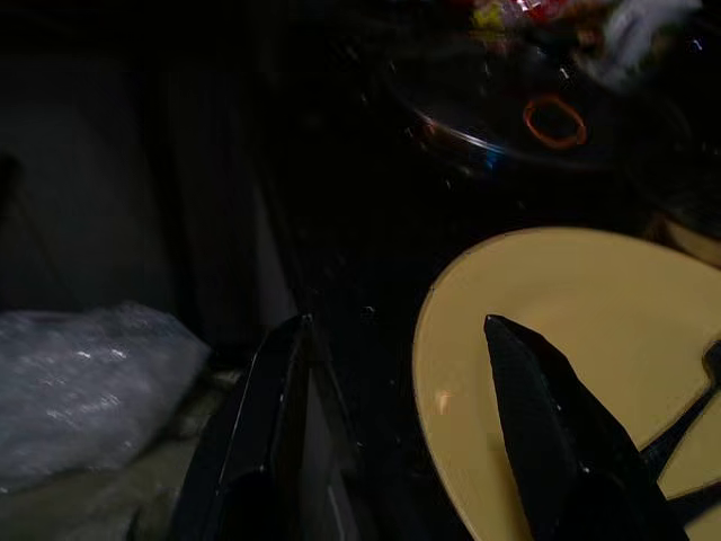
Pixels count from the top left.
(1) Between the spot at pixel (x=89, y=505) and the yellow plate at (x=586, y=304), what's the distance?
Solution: 60.9cm
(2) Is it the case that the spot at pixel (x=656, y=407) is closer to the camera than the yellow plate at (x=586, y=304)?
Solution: Yes
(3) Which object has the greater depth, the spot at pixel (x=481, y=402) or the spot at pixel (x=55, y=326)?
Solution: The spot at pixel (x=55, y=326)
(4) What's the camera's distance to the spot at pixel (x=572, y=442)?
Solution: 7.0cm
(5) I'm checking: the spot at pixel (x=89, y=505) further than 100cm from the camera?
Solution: No
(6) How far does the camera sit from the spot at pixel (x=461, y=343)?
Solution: 20.1cm
